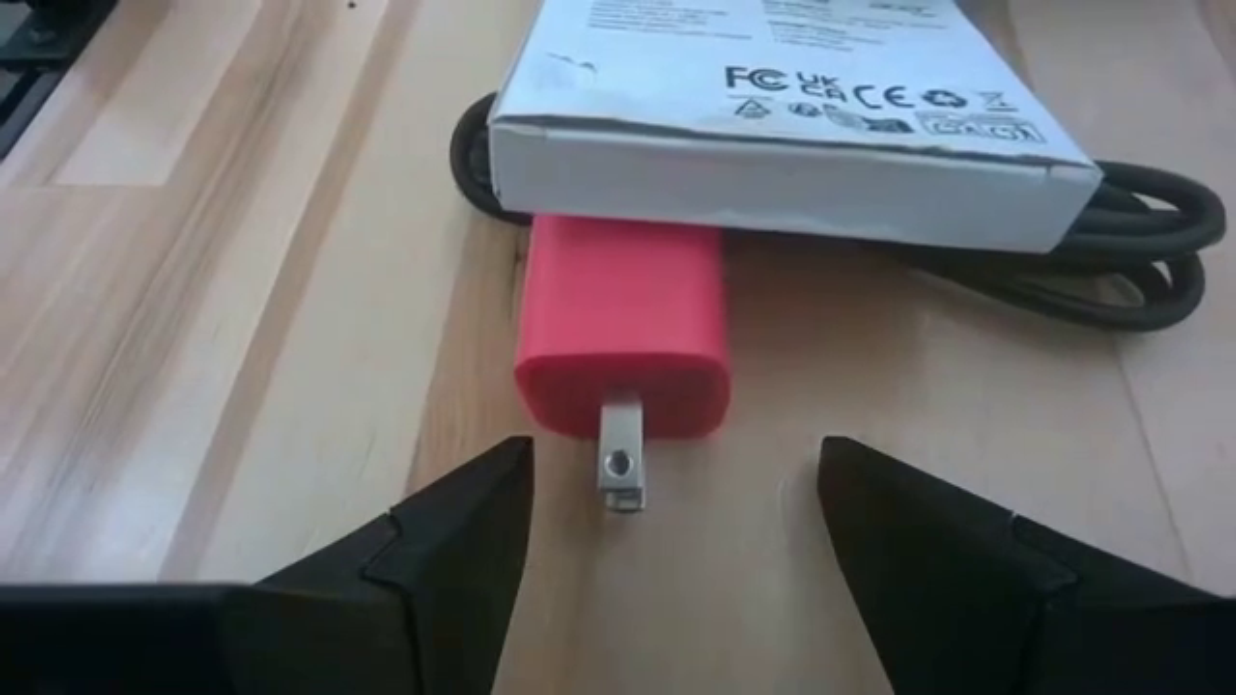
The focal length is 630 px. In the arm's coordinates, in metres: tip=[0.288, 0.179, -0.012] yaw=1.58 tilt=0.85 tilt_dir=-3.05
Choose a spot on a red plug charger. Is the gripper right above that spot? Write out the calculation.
Red plug charger: pixel (622, 331)
Where the gripper would land: (680, 466)
Offset right in the image ~ -0.008 m
Offset up in the image ~ 0.010 m
Image right, in the arm's axes = (cos(yaw), sin(yaw)) = (cos(1.58), sin(1.58)) = (-0.009, 1.000)
Image up, in the arm's axes = (-sin(yaw), cos(yaw)) = (-1.000, -0.009)
Move = offset right * image right + offset up * image up = -0.008 * (-0.009, 1.000) + 0.010 * (-1.000, -0.009) = (-0.010, -0.008) m
Goal = tip + move = (0.288, 0.179) + (-0.010, -0.008) = (0.278, 0.171) m
Distance to move = sqrt((-0.010)**2 + (-0.008)**2) = 0.013 m
Lined up (within 0.02 m)? 0.013 < 0.02, so yes
